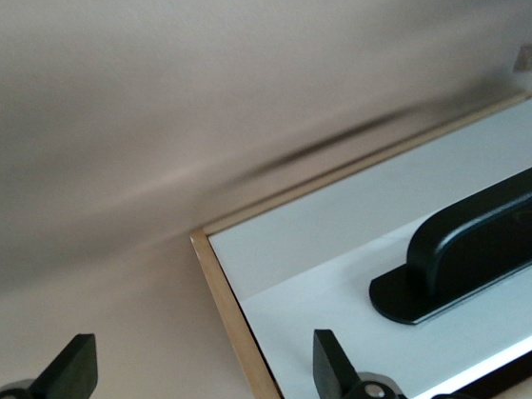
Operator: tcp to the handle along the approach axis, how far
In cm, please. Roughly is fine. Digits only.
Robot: 4
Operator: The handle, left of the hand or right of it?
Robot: right
